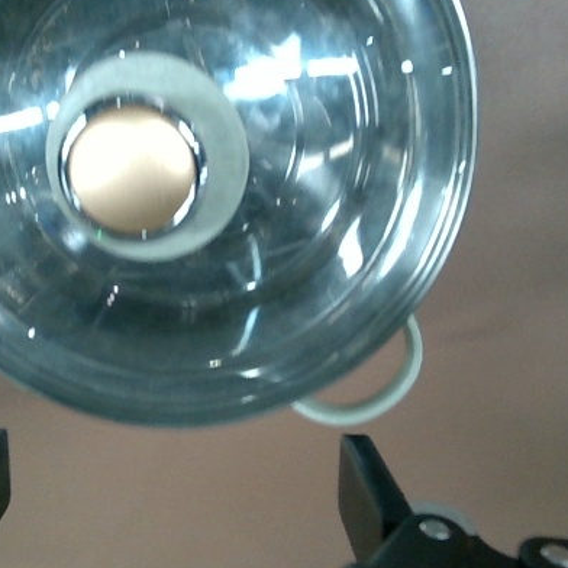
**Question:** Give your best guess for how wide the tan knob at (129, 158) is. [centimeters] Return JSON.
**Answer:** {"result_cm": 4}

